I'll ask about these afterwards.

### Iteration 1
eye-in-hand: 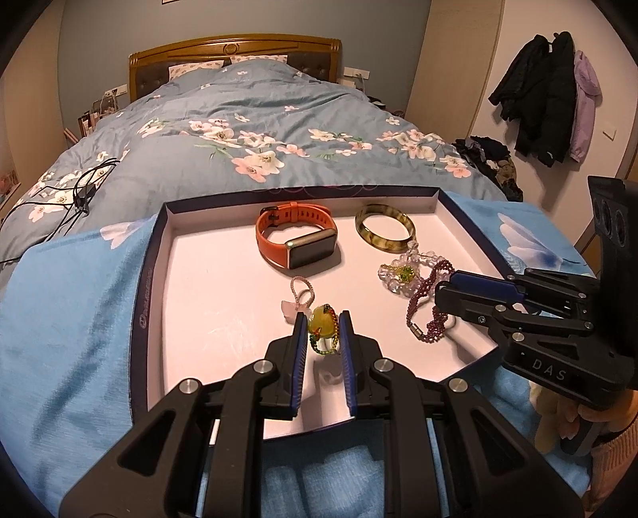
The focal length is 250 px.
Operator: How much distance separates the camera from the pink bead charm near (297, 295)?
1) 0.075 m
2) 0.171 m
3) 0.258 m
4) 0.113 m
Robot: 2) 0.171 m
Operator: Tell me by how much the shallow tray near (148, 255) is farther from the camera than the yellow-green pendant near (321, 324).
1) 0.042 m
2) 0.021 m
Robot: 2) 0.021 m
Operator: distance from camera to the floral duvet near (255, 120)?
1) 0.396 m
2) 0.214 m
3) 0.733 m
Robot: 3) 0.733 m

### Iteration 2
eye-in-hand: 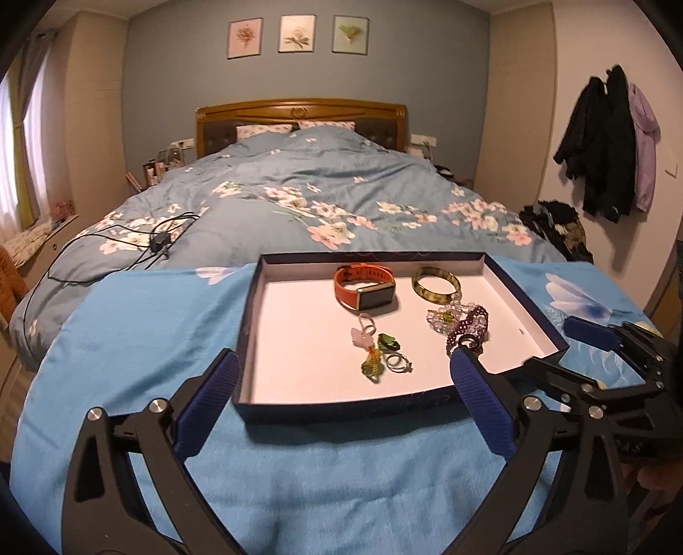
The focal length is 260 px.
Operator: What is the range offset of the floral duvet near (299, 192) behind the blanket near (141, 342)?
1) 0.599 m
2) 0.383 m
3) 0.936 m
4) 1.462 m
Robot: 1) 0.599 m
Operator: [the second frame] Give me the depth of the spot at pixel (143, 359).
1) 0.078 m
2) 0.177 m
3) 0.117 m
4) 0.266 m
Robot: 2) 0.177 m
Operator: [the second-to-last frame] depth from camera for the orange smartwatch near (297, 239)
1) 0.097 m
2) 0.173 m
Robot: 2) 0.173 m
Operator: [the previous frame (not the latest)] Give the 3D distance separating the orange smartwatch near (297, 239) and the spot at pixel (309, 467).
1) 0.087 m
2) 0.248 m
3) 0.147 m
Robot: 3) 0.147 m
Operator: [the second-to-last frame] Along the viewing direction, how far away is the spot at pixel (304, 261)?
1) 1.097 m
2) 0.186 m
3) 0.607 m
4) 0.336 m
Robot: 2) 0.186 m
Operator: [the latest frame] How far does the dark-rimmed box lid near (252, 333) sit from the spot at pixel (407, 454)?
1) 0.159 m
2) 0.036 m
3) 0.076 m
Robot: 1) 0.159 m
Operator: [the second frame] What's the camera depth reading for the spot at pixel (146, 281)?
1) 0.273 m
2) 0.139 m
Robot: 1) 0.273 m
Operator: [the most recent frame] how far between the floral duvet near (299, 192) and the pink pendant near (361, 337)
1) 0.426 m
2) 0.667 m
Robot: 2) 0.667 m
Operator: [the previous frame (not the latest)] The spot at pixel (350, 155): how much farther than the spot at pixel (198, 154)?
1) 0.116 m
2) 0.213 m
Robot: 2) 0.213 m
